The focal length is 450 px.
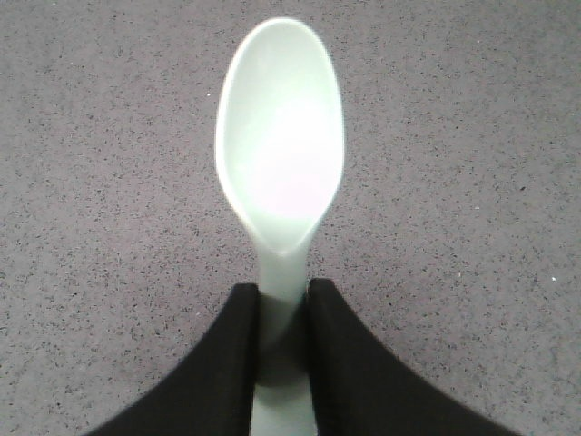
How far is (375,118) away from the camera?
0.482 m

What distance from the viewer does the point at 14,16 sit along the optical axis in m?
0.525

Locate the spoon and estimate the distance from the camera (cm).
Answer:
[280,136], 11.6 cm

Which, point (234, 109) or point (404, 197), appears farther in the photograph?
point (404, 197)

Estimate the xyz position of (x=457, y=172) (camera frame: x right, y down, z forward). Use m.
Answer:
(0.179, -0.027, 0.458)

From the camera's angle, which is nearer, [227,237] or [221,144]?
[221,144]

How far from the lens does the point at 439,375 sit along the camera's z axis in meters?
0.378

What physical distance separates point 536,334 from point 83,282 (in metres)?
0.399

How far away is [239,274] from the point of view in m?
0.406

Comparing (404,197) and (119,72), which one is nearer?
(404,197)

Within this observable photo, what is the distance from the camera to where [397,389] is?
2.81 inches

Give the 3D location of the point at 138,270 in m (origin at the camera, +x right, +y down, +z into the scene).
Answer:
(-0.128, 0.064, 0.407)

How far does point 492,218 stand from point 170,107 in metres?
0.345

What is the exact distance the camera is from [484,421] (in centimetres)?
6.1

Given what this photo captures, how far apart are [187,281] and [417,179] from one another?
24.5 centimetres

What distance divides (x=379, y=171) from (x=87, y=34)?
364mm

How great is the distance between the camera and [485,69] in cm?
51.4

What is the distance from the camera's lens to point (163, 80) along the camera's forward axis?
49.5cm
